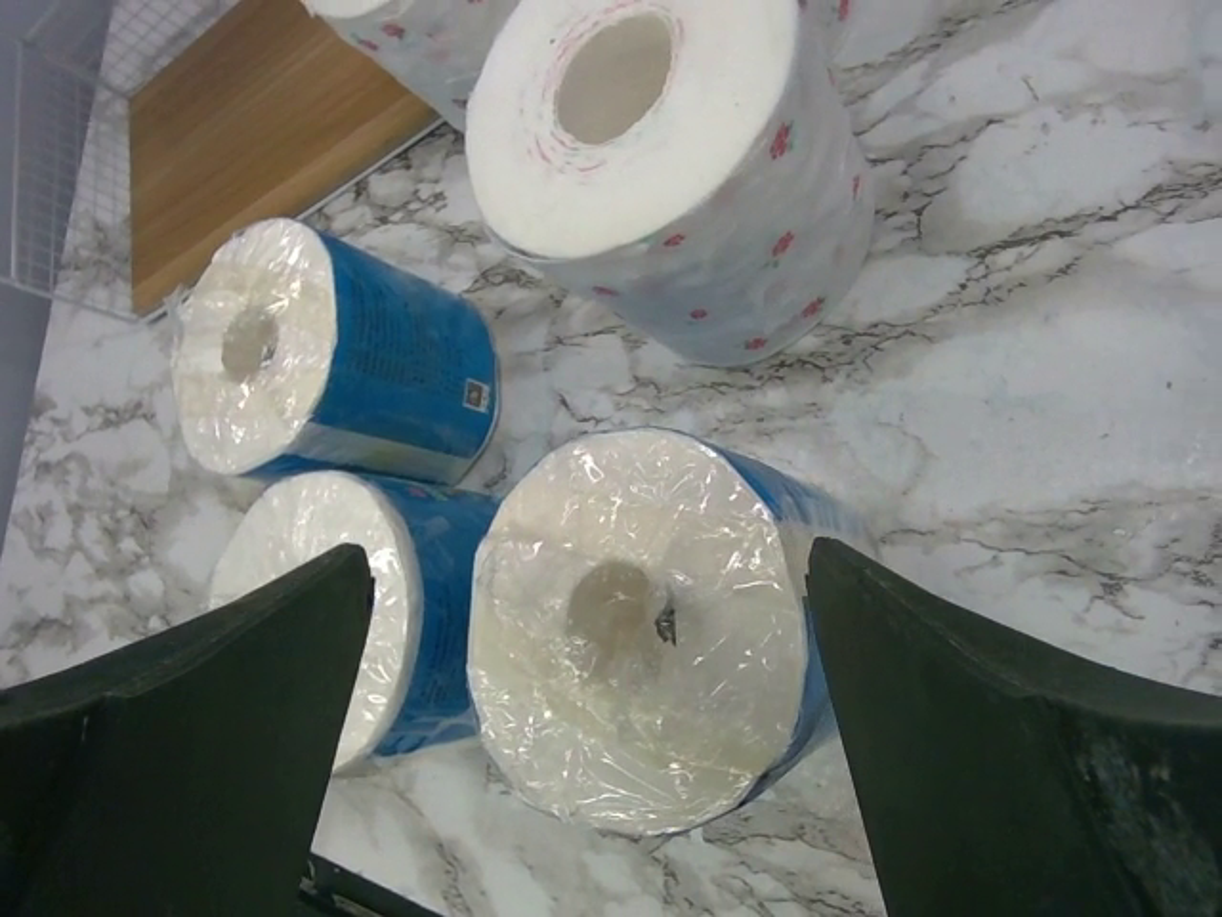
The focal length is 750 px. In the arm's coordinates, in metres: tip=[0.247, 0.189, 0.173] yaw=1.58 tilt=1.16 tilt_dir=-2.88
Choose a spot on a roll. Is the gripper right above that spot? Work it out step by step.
Roll: at (646, 669)
Where the gripper would land: (689, 576)
Offset right in the picture ≈ -0.014 m
Offset up in the picture ≈ -0.023 m
Picture right, in the arm's axes = (cos(yaw), sin(yaw)) = (cos(1.58), sin(1.58)) = (-0.009, 1.000)
Picture up, in the arm's axes = (-sin(yaw), cos(yaw)) = (-1.000, -0.009)
Move = offset right × picture right + offset up × picture up = -0.014 × (-0.009, 1.000) + (-0.023) × (-1.000, -0.009) = (0.023, -0.014) m
Goal = tip + move = (0.247, 0.189) + (0.023, -0.014) = (0.270, 0.175) m
Length of the move = √(0.023² + (-0.014)²) = 0.027 m
Lined up (within 0.02 m)? 0.027 ≥ 0.02, so no
